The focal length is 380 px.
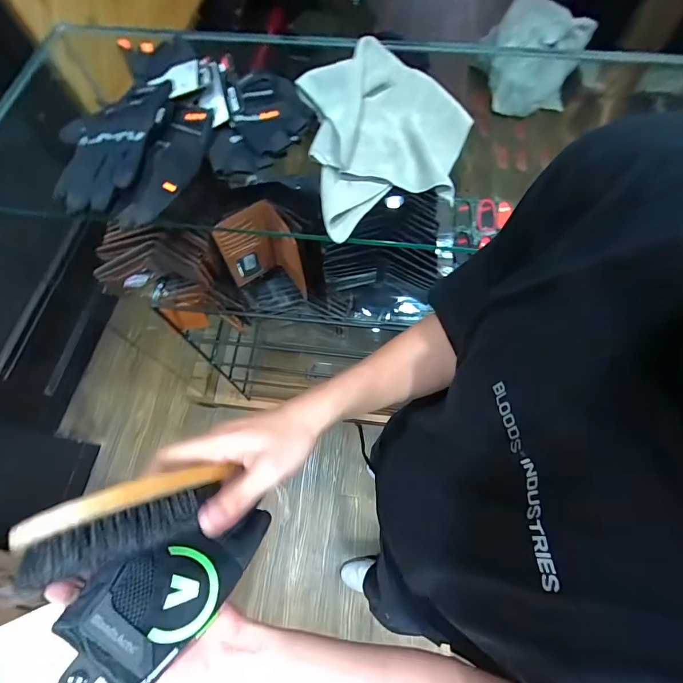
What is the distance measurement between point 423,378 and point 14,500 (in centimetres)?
123.1

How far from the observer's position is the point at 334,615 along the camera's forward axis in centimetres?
132.1

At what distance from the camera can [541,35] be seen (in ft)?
6.295

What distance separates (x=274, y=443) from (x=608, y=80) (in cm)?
244.6

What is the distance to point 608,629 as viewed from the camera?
0.567ft

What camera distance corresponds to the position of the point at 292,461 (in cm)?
30.6

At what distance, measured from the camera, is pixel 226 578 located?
33.3 centimetres

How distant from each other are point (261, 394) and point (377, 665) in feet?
3.959

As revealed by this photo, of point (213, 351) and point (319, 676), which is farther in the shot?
point (213, 351)

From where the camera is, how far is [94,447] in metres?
1.472

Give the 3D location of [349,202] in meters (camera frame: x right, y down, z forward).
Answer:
(0.011, -0.180, 0.487)

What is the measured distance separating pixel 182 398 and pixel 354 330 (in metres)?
0.930

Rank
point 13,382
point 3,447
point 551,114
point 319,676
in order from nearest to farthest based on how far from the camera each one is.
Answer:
1. point 319,676
2. point 3,447
3. point 13,382
4. point 551,114

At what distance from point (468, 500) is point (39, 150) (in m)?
0.981

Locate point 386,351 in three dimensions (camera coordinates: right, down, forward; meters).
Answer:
(0.050, 0.011, 0.419)

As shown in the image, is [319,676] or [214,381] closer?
[319,676]

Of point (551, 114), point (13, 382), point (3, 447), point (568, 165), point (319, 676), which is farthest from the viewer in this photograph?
point (551, 114)

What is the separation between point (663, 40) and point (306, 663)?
2.747 metres

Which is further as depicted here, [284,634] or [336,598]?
[336,598]

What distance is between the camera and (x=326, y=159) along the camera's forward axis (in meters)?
0.472

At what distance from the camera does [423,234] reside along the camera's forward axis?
725 mm

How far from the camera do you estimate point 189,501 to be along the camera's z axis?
0.901ft

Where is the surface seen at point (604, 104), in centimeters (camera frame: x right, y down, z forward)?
(137.1, -123.4, 195.8)
